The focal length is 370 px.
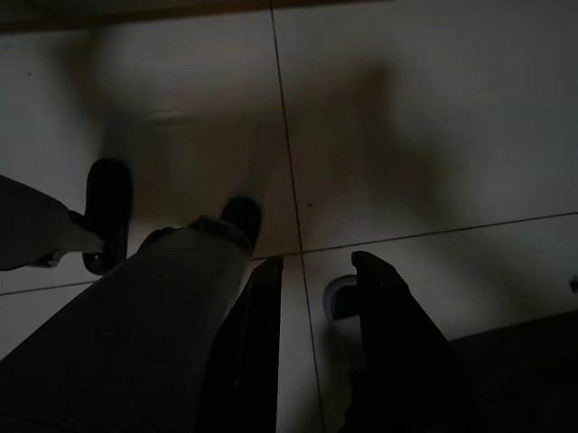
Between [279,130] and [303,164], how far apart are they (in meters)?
0.073

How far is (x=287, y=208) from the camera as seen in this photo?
25.41 inches

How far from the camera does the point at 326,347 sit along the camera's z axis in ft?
2.207

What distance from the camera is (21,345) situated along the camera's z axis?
0.124m

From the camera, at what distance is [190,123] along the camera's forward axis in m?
0.628

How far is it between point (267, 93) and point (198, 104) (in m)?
0.121

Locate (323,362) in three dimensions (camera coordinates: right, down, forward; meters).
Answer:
(0.068, 0.285, 0.675)

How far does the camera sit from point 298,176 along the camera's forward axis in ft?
2.094

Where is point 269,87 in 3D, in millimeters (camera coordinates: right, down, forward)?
(-31, -210, 626)

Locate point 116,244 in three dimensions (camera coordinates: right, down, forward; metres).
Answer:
(-0.290, 0.060, 0.618)

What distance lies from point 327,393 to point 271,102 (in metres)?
0.547

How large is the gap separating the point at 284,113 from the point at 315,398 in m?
0.530

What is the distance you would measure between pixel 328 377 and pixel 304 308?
0.144 metres

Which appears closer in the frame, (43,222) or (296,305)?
(43,222)

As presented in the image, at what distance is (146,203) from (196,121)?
0.168m

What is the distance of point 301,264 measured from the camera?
652 mm

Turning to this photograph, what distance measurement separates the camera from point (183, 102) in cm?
62.3

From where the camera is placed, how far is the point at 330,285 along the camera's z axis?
2.159ft

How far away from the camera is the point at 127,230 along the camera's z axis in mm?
639

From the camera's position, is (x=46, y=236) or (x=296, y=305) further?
(x=296, y=305)
